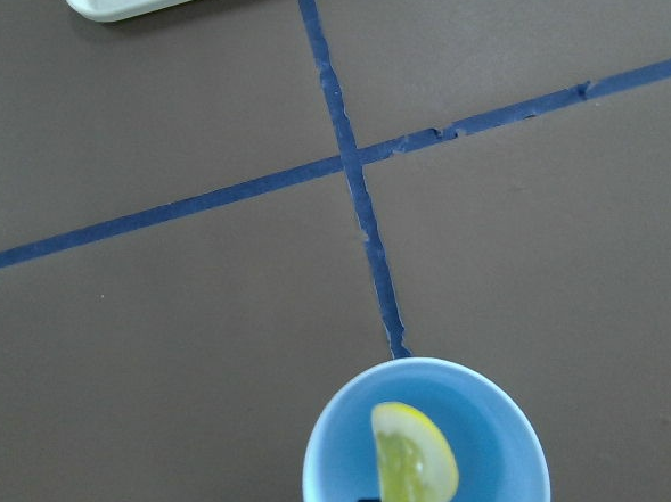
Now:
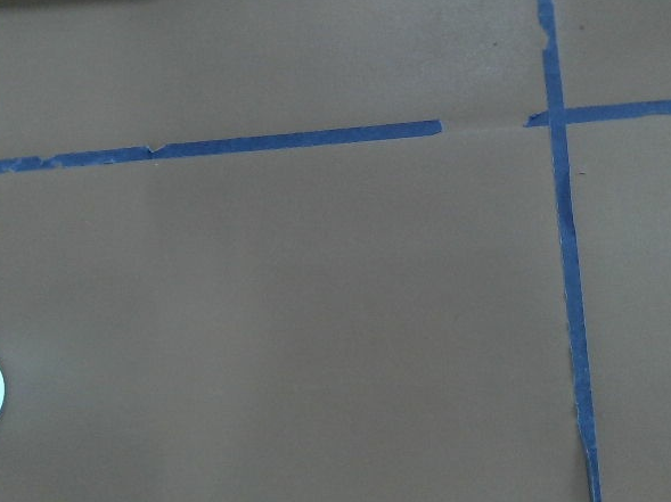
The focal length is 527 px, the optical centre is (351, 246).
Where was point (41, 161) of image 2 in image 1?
[437, 132]
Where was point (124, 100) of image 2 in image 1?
[526, 42]
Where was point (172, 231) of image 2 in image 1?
[649, 178]
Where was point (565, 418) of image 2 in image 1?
out of view
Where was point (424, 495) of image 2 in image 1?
out of view
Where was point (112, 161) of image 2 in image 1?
[534, 112]
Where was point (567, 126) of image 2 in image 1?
out of view
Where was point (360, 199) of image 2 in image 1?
out of view
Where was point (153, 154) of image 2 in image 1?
[587, 93]
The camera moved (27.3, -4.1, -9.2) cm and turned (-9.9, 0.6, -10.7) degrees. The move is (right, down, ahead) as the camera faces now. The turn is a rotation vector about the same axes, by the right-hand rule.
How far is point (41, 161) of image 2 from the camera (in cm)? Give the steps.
Match in image 1: (437, 132)
Lens distortion: small
Without the rotation = (437, 132) rotated by (9.9, -0.6, 10.7) degrees = (465, 52)
Parallax in x = 465 − 41 = 424 px
Pixels from centre = 465 − 351 = 114 px
Depth = (focal length × move right − pixels from centre × move ahead) ÷ parallax = (527 × 27.3 − 114 × (-9.2)) ÷ 424 = (14387.1 − (-1048.8)) ÷ 424 = 15435.9 ÷ 424 = 36.4 cm
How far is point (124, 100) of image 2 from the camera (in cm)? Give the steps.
Match in image 1: (526, 42)
Lens distortion: small
Without the rotation = (526, 42) rotated by (9.9, -0.6, 10.7) degrees = (580, -30)
Parallax in x = 580 − 124 = 456 px
Pixels from centre = 580 − 351 = 229 px
Depth = (focal length × move right − pixels from centre × move ahead) ÷ parallax = (527 × 27.3 − 229 × (-9.2)) ÷ 456 = (14387.1 − (-2106.8)) ÷ 456 = 16493.9 ÷ 456 = 36.2 cm
